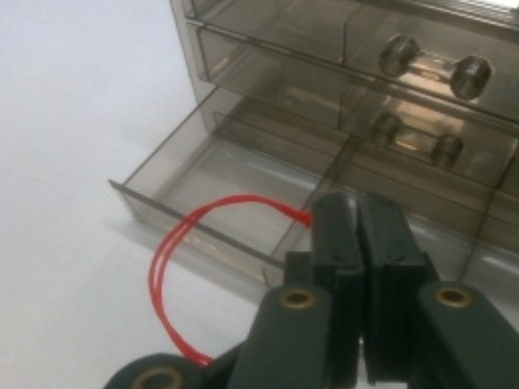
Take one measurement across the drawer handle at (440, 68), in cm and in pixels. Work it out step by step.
Actual span: about 3.5 cm
Edges: (382, 53), (488, 82)
Span in pixels = sqrt((488 - 382)^2 + (82 - 53)^2) = 110 px
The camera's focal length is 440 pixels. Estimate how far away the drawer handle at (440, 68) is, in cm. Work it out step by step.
Distance = focal length * actual span / span in pixels = 440 * 3.5 / 110 = 14.0 cm
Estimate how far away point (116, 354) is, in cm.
17.3
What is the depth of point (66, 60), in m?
0.288
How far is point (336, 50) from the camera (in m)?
0.165
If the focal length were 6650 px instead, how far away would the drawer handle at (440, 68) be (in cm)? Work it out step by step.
Distance = focal length * actual span / span in pixels = 6650 * 3.5 / 110 = 211.6 cm
